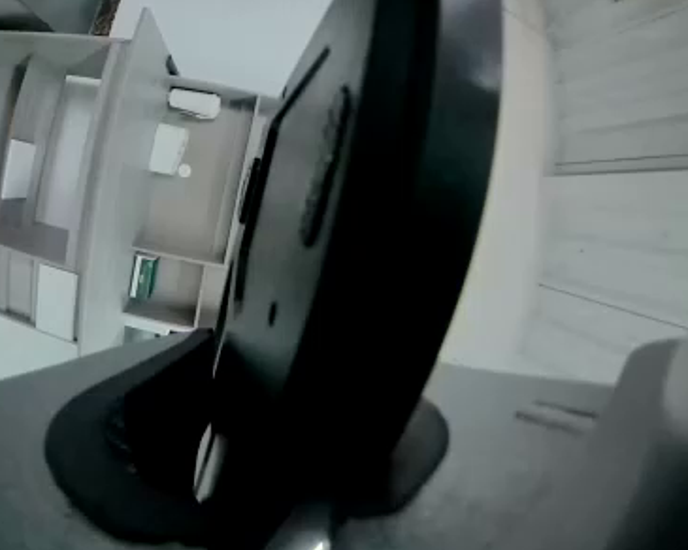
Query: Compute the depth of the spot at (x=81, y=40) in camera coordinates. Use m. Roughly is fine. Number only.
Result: 0.32
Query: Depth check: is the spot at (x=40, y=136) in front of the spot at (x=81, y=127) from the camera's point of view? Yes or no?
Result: Yes.
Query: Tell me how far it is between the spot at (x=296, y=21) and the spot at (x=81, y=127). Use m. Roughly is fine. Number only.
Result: 0.95
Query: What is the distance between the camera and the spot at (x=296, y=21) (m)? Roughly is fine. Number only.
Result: 0.85
